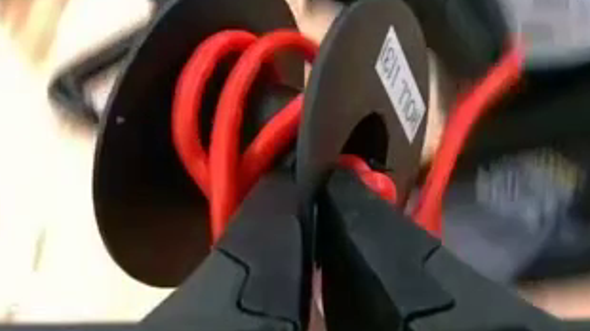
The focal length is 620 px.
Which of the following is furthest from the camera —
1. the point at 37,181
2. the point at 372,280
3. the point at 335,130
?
the point at 37,181

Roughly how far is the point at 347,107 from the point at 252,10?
3.6 cm

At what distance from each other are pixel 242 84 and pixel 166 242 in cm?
3.4

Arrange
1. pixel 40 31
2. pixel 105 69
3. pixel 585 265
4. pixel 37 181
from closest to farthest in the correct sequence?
1. pixel 585 265
2. pixel 37 181
3. pixel 105 69
4. pixel 40 31

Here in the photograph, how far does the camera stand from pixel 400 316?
6.4 centimetres

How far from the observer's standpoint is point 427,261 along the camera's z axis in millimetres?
73

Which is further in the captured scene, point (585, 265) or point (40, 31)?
point (40, 31)

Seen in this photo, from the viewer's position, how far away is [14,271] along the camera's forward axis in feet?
1.226

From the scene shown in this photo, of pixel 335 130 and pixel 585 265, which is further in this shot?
pixel 585 265

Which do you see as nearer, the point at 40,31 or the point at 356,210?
the point at 356,210

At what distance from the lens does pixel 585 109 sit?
0.969ft

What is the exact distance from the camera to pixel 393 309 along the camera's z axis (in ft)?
0.215

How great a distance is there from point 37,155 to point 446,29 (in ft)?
1.083

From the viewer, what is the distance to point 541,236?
30.6 centimetres

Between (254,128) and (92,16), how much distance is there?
484 millimetres

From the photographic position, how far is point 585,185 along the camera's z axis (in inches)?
12.44

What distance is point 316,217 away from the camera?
9.3 cm

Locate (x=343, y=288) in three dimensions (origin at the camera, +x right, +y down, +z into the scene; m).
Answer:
(0.006, 0.016, 0.084)

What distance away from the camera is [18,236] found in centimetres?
39.1

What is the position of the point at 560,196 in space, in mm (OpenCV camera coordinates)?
(128, 14, 315)

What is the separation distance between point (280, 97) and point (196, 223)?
30 millimetres

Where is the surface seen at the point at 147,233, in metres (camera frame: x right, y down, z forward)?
(-0.028, 0.013, 0.117)
